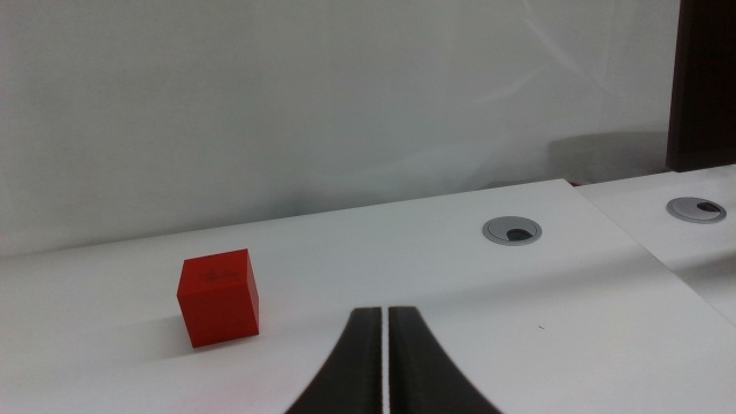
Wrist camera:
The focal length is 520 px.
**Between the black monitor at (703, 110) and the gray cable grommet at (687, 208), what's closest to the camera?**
The black monitor.

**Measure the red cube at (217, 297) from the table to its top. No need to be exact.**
5 cm.

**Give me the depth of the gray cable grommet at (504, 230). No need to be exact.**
52 cm.

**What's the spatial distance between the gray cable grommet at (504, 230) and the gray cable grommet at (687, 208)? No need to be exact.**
21 cm.

